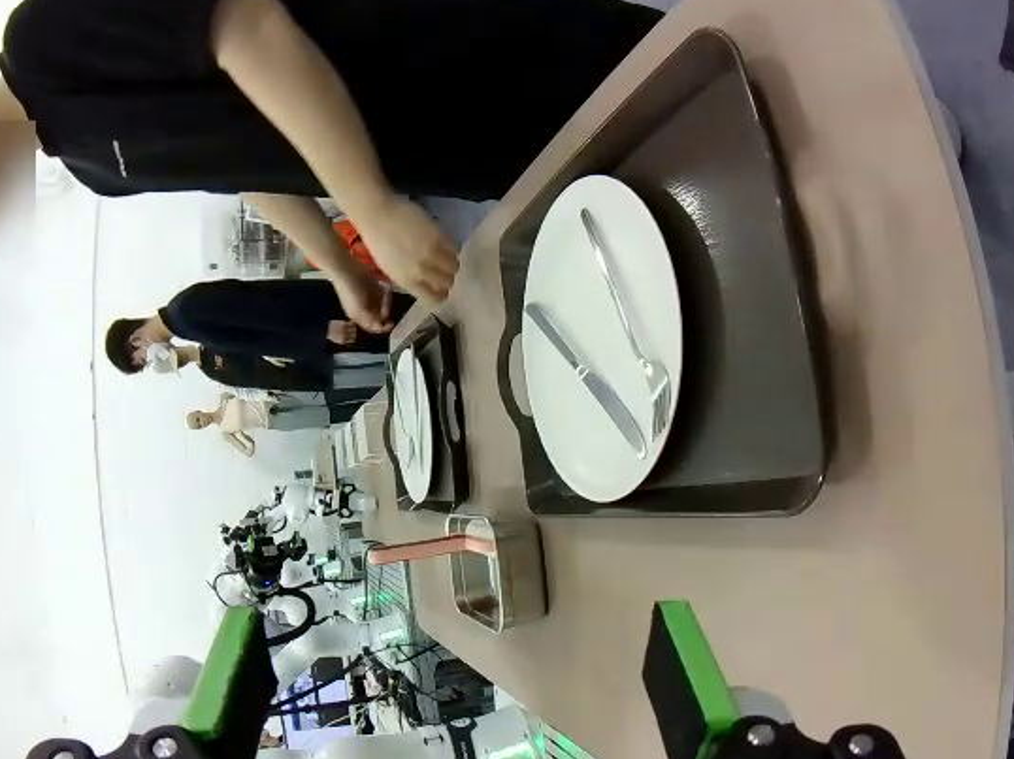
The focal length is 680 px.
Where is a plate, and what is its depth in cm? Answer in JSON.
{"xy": [588, 452], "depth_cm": 56.2}
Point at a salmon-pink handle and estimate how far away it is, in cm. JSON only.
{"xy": [458, 543], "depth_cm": 74.5}
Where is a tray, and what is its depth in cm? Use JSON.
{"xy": [688, 142], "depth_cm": 41.5}
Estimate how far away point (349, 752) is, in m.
1.041
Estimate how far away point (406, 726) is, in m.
2.297
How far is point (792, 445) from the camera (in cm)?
35.9
